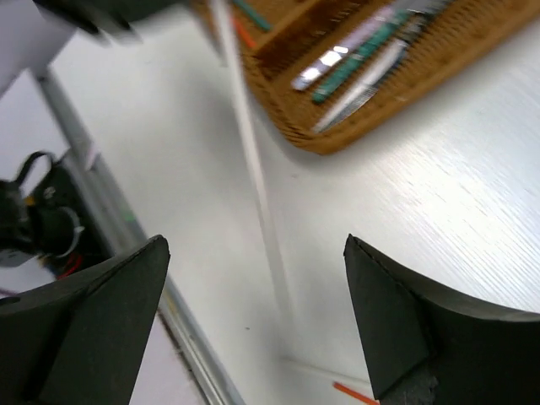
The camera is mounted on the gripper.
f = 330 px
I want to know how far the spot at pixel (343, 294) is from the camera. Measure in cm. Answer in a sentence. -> The distance between the lens and the spot at pixel (343, 294) is 31.5 centimeters.
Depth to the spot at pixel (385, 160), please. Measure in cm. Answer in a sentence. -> The camera's distance to the spot at pixel (385, 160) comes out to 31.6 centimeters.
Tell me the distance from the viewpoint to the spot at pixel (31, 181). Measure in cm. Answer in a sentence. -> The distance from the camera to the spot at pixel (31, 181) is 49.9 centimeters.
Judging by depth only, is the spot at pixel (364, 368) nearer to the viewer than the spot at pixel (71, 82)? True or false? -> true
